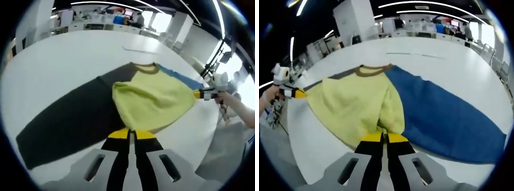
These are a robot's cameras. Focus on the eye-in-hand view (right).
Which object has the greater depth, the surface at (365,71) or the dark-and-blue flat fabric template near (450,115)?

the surface at (365,71)

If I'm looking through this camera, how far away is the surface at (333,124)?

14.4 centimetres

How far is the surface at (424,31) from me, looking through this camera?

146.2 centimetres

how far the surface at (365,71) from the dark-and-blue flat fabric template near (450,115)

26.5 centimetres

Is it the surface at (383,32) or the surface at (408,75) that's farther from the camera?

the surface at (383,32)

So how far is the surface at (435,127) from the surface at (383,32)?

267.5 centimetres

